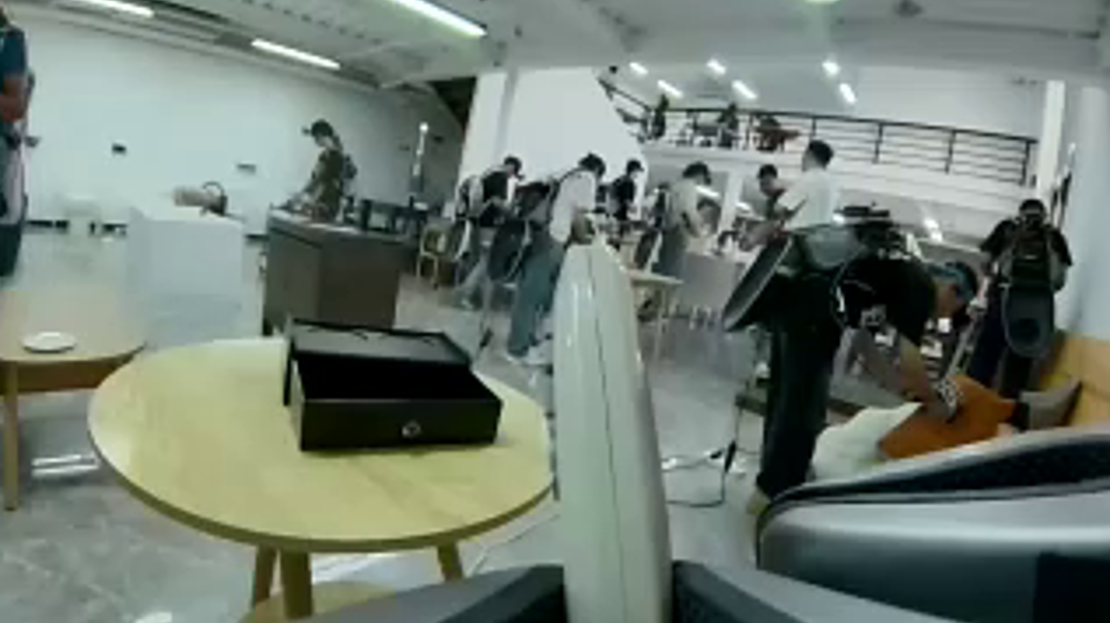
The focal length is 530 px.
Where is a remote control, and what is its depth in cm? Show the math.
Location: (611, 474)
Edges: (560, 486), (664, 476)
Apparent span = √((664 − 560)² + (486 − 476)²) = 104 px
Physical span ≈ 2.2 cm
Distance = focal length × physical span ÷ apparent span = 530 × 2.2 ÷ 104 = 11.2 cm
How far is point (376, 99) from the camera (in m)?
5.210
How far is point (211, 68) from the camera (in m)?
4.377
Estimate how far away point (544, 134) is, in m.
5.105
